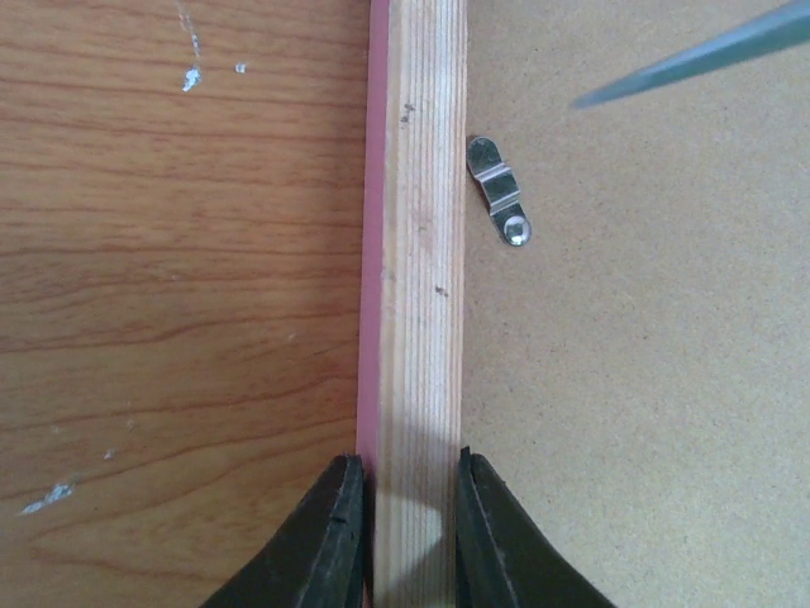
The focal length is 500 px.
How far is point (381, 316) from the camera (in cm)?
8.4
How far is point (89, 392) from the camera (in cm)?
9.0
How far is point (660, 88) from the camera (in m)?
0.122
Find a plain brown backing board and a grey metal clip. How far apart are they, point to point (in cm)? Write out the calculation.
Plain brown backing board: pixel (637, 354), depth ≈ 11.5 cm
Grey metal clip: pixel (496, 177), depth ≈ 10.5 cm
Gap in the image plane ≈ 5.2 cm
Depth gap = 11.5 - 10.5 = 1.0 cm
Total distance = sqrt(gap in the image plane^2 + depth gap^2) = sqrt(5.2^2 + 1.0^2) = 5.3 cm
